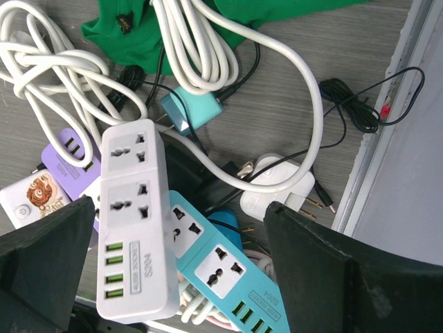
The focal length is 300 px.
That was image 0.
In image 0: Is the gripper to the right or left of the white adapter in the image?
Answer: right
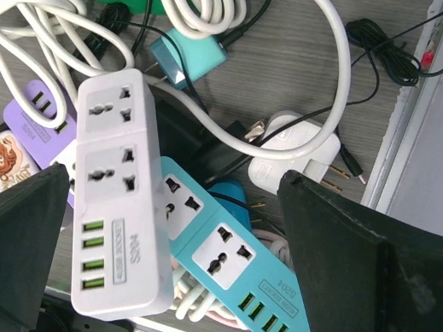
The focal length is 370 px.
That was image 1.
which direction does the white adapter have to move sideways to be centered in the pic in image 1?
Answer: right
